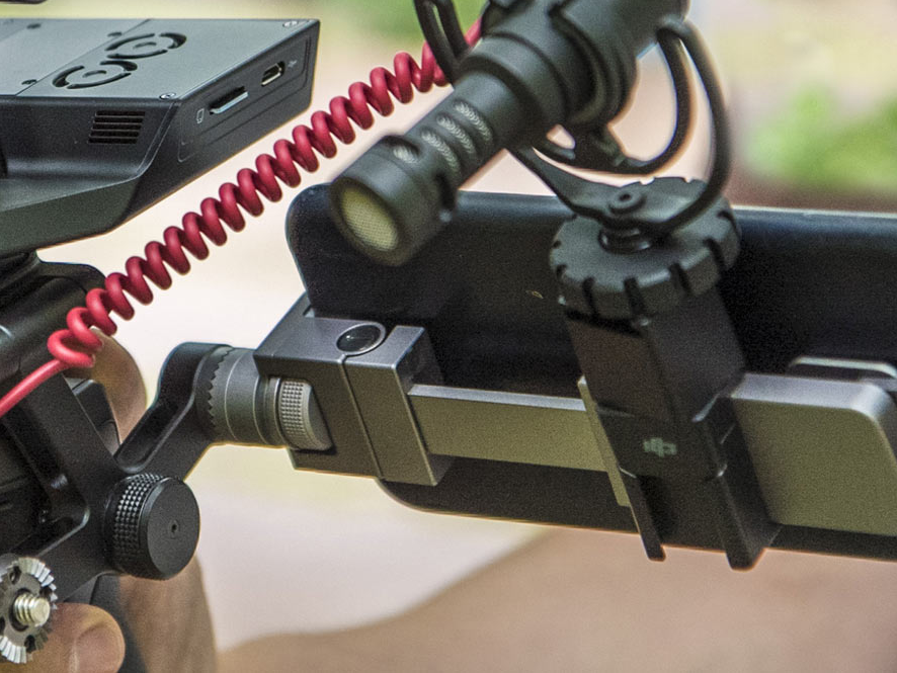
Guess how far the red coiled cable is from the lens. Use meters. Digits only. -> 0.546
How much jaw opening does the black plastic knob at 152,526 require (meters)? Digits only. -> 0.023
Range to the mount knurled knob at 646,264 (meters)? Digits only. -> 0.470
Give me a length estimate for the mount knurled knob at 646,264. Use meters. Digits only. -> 0.036
